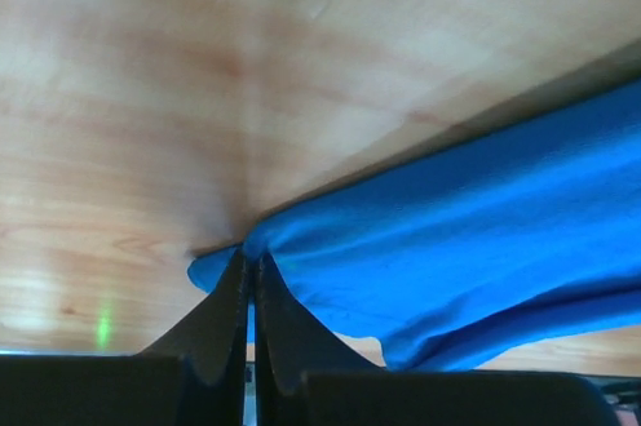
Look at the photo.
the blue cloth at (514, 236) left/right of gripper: right
